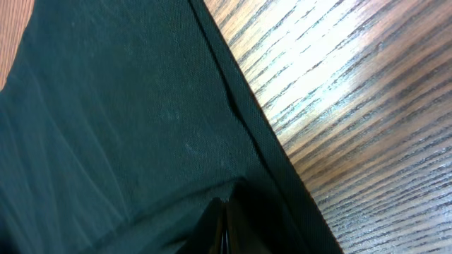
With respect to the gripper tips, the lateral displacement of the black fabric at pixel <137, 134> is 5.7 cm to the left.
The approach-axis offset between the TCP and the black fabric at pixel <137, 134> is 6.2 cm.
